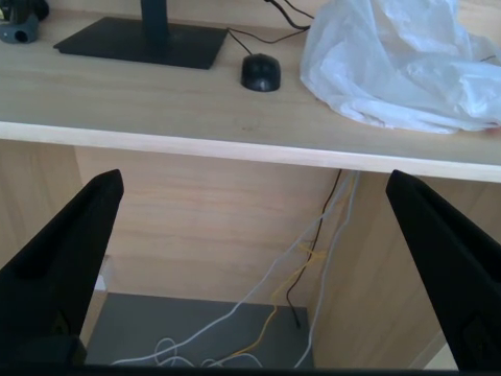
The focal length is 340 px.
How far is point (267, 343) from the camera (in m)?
1.05
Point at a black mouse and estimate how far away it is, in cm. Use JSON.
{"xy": [261, 69], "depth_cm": 40.3}
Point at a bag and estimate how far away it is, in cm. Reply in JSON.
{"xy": [401, 71], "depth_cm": 32.6}
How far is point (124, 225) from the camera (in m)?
0.97
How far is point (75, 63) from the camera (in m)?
0.43
